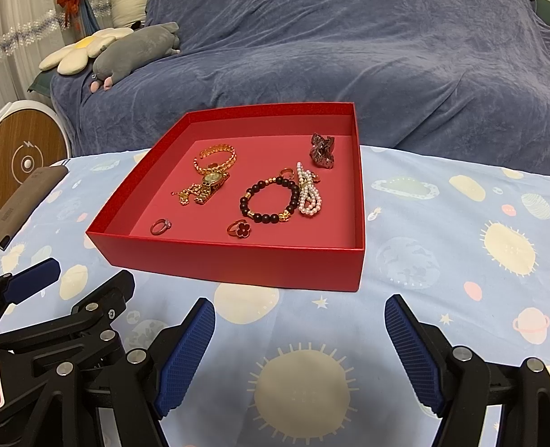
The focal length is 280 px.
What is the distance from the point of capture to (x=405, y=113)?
0.63 meters

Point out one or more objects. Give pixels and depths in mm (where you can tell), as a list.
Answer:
- red open box (235, 265): 195 mm
- dark flower (240, 228): 254 mm
- pearl bracelet (309, 196)
- dark metal watch (322, 151): 312 mm
- dark bead bracelet (269, 201)

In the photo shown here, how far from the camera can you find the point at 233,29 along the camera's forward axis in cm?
97.1

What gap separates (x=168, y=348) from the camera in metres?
0.08

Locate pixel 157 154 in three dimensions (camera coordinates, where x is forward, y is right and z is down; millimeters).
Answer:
(319, -149, -85)

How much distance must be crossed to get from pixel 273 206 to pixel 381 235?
0.11m

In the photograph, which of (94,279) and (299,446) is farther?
(94,279)

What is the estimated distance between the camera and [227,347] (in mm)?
180

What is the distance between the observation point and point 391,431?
12.2cm

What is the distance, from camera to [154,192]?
1.043 feet

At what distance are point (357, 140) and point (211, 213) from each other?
16.4 centimetres

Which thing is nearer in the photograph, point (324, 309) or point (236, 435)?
point (236, 435)

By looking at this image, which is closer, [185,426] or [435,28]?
[185,426]

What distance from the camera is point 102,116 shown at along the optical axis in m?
0.88

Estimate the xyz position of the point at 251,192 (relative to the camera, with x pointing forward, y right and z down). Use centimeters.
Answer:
(28.8, -2.4, -3.2)

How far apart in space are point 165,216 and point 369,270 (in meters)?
0.22

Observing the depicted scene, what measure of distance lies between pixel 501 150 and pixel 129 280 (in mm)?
874

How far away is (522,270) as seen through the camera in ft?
0.57
